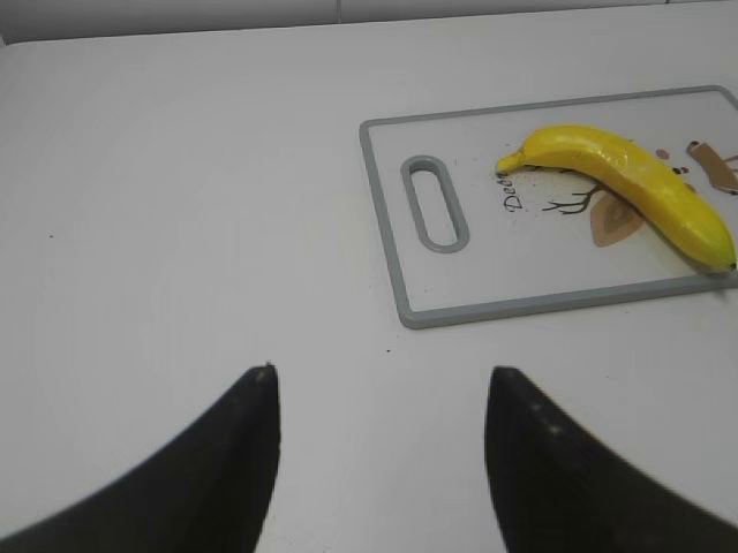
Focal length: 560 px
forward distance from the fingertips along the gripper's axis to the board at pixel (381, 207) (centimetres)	34.3
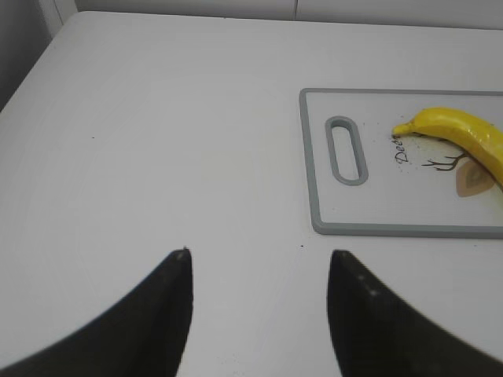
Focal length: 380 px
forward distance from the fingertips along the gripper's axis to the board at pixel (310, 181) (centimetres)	29.7
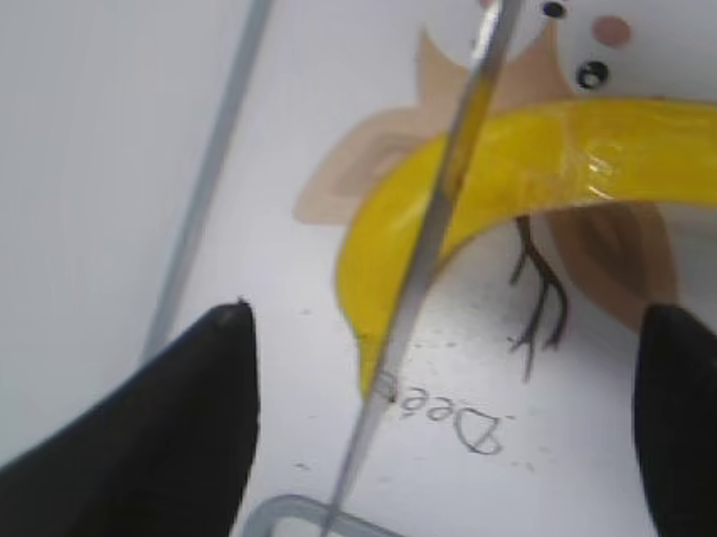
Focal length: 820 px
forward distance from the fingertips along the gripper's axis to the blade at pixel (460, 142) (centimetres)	15.0
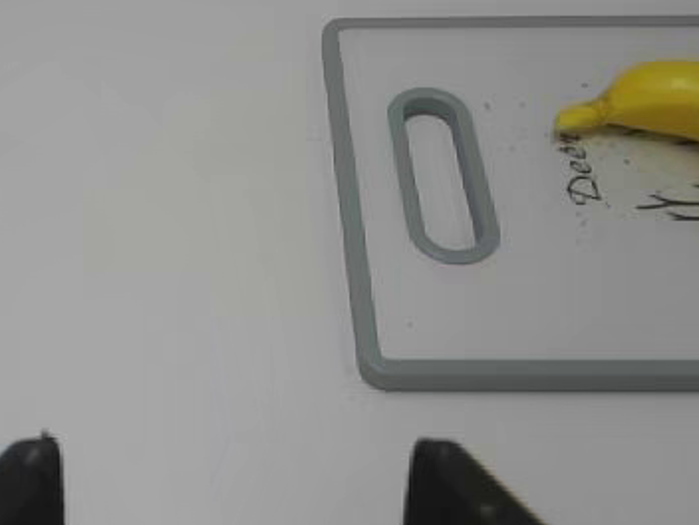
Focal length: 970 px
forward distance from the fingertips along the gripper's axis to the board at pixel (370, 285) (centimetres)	28.2
